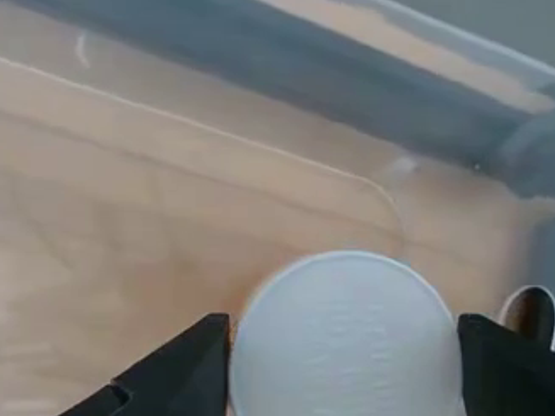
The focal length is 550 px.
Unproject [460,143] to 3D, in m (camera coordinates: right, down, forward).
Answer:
(0.065, -0.023, 0.194)

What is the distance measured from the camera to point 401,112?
0.621ft

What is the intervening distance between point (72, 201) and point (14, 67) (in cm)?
4.6

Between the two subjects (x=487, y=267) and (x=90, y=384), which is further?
(x=487, y=267)

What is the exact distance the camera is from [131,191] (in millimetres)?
177

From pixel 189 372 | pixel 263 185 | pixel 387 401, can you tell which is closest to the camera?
pixel 189 372

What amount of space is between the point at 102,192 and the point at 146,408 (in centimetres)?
11.9

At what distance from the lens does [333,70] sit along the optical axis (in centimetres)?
18.5

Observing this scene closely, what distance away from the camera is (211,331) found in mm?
95

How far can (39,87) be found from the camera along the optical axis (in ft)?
0.58

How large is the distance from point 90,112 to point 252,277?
0.07 m

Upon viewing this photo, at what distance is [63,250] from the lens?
171mm

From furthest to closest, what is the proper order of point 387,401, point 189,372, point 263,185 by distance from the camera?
point 263,185, point 387,401, point 189,372

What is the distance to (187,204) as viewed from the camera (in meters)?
0.18

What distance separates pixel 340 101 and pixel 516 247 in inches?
3.16

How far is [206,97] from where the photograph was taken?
0.19 meters

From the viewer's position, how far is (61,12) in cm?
18.1

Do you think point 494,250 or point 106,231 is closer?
point 106,231

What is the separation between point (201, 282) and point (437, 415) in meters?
0.09

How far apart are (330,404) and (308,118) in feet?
0.36

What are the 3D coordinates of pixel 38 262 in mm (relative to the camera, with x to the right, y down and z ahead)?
(-72, 17, 169)

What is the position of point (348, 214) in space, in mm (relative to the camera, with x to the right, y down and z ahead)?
(25, 3, 192)
